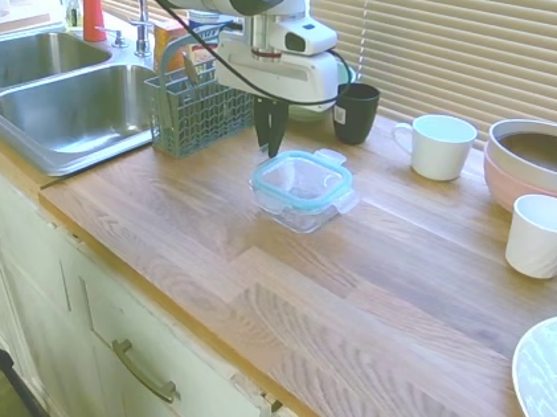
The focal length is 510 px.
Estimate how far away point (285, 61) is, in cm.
70.6
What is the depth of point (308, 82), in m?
0.691
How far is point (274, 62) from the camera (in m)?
0.722
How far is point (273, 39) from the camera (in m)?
0.680
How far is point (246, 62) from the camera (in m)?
0.757
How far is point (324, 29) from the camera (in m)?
0.684
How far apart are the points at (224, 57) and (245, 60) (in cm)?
4.0
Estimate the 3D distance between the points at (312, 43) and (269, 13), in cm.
7.2
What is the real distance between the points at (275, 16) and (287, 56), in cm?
5.4
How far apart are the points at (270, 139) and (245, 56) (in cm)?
13.1
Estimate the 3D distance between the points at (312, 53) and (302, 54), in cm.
1.8
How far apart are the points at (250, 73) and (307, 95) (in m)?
0.102
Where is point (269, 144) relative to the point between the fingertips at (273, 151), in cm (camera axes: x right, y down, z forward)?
-0.7, -1.0, -1.5
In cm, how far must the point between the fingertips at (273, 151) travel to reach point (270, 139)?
2.8
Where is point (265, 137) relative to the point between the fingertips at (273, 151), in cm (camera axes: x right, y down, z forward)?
-1.3, -2.2, -1.5
